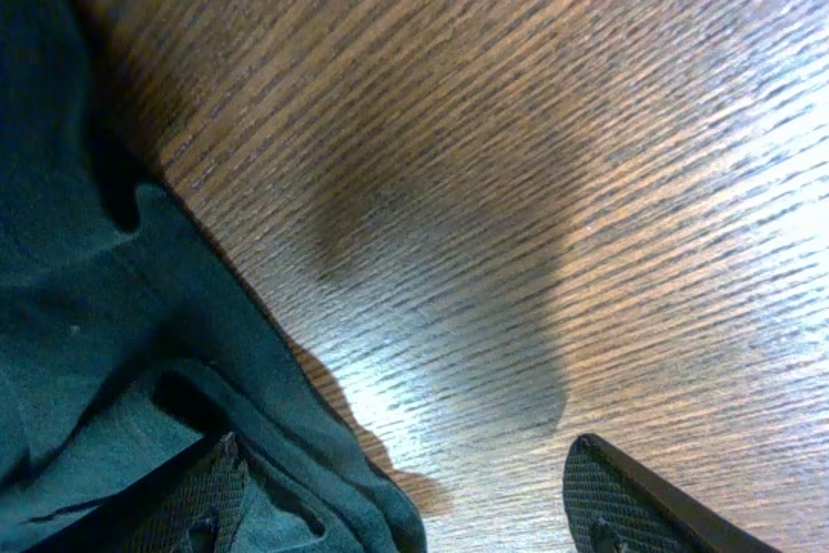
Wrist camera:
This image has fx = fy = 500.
<question>what's the side-to-side gap from the fingers to the black cloth at [88, 315]</question>
<answer>Left: 7.4 cm</answer>
<question>how far is the black cloth at [88, 315] in front of gripper along the direction its pointing</question>
<answer>3.0 cm</answer>
